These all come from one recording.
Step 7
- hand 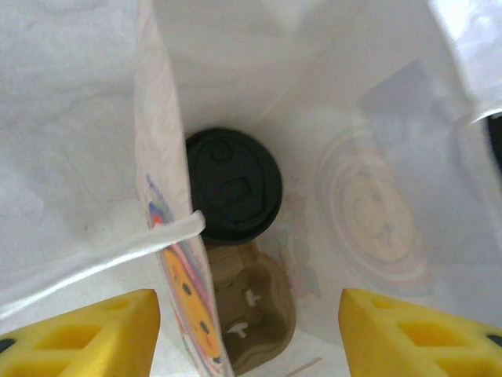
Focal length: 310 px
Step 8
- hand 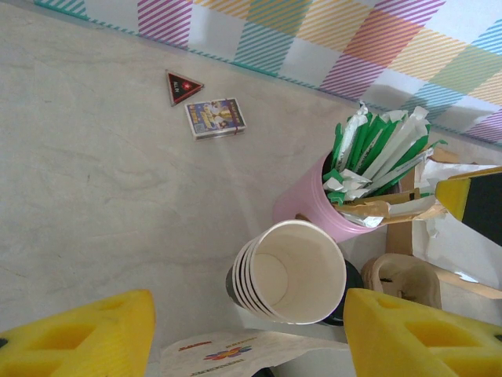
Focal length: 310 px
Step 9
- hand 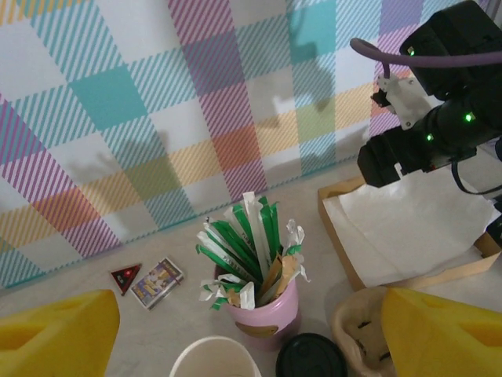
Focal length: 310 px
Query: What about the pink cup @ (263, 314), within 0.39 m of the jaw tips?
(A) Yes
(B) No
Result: A
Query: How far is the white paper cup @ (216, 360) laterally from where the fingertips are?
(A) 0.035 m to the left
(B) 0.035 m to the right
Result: A
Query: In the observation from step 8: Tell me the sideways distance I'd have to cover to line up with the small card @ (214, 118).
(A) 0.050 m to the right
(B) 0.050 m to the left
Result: B
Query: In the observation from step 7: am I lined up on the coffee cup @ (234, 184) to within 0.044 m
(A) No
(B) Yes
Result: B
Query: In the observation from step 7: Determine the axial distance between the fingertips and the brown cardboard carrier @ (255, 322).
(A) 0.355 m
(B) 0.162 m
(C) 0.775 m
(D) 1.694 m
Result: B
